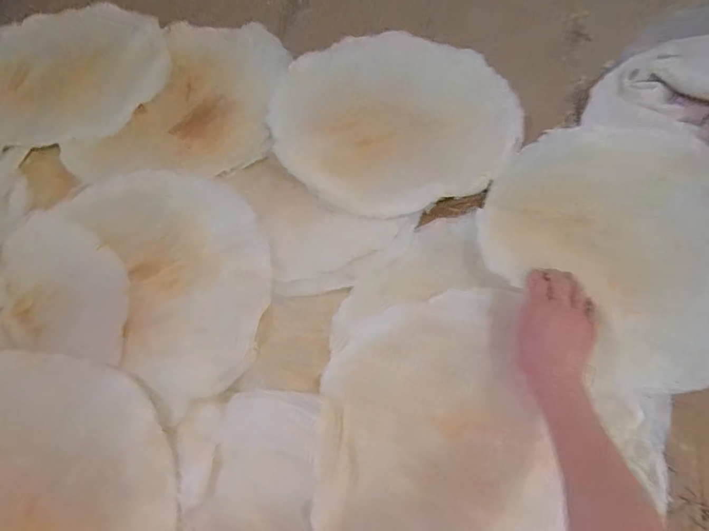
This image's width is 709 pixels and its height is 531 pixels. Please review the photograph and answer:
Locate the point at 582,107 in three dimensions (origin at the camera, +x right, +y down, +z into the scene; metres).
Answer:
(0.315, -0.218, 0.575)

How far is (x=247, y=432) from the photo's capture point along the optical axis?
0.434 meters

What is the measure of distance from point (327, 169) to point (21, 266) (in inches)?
15.57

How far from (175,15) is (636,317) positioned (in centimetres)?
78.6

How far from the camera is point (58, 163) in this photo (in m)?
0.558

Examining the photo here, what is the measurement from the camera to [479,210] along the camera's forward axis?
523mm

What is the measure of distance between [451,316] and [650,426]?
0.231m

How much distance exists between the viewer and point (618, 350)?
1.556ft

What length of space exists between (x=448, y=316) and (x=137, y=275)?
37.3 cm

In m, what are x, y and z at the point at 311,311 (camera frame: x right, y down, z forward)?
(-0.050, 0.053, 0.485)

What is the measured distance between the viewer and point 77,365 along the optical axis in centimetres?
45.2

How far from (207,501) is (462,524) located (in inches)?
9.80

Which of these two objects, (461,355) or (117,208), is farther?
(117,208)

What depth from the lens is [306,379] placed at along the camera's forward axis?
1.488 ft

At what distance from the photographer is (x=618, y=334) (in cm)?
47.8

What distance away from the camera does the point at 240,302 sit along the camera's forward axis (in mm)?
487

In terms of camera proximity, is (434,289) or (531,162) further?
(531,162)

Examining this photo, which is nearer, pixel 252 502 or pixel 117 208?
pixel 252 502

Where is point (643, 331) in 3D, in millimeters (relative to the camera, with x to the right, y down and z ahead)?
(327, 74, 472)

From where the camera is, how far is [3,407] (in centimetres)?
42.6

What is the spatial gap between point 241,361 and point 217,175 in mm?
253
